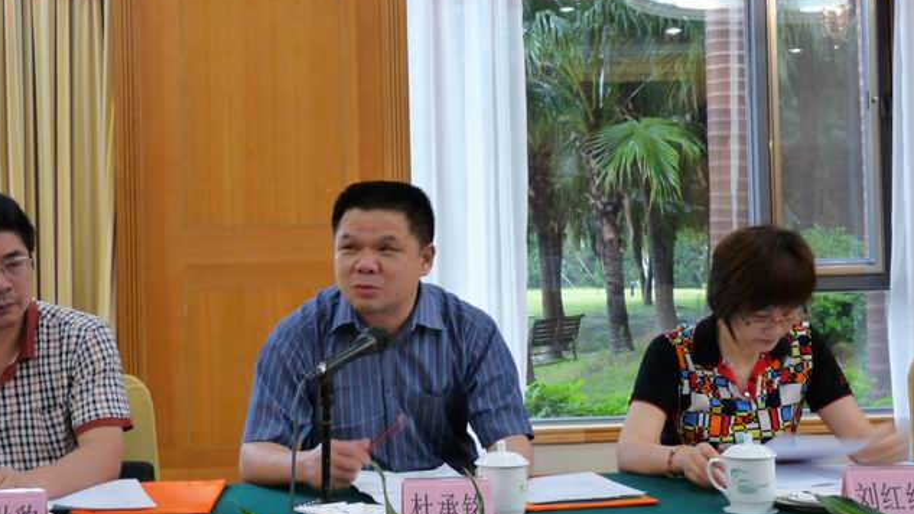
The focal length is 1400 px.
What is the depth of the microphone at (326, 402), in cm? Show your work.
Opposite edges: (382, 329), (321, 498)
Physical size across the view ≈ 31.7 cm
Size in pixels = √((382 - 321)² + (498 - 329)²) = 180 px
Distance from the camera = focal length · physical size / size in pixels = 1400 · 31.7 / 180 = 246.6 cm
